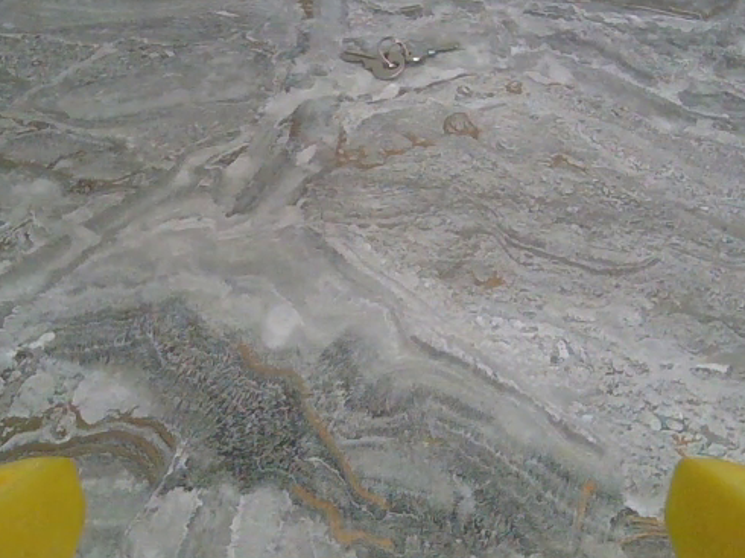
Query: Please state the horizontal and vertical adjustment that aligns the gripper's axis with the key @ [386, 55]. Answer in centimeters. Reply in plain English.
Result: The sideways and vertical offset from the gripper's axis to the key @ [386, 55] is 0.7 centimeters to the right and 4.3 centimeters up.
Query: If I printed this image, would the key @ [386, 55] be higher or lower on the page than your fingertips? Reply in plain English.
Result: The key @ [386, 55] is higher in the image.
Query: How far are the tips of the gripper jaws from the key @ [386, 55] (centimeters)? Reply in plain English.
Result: From the fingertips, the distance to the key @ [386, 55] comes to 21.5 centimeters.
